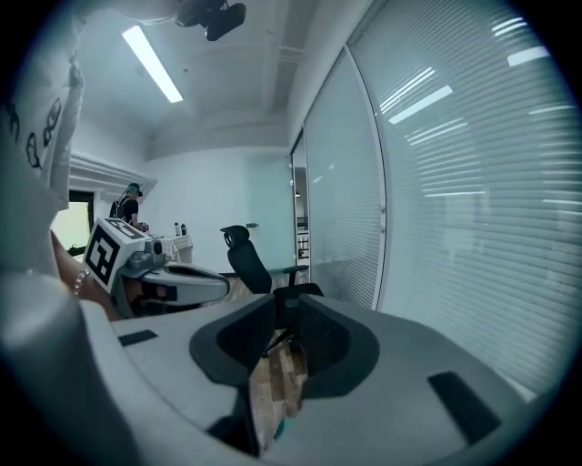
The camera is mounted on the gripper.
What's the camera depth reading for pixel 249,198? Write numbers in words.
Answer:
two hundred thirty-two centimetres
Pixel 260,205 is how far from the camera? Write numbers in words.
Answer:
two hundred thirty-six centimetres
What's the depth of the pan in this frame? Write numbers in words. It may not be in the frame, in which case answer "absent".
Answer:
absent
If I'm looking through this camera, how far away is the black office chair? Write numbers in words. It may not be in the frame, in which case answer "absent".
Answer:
one hundred seven centimetres
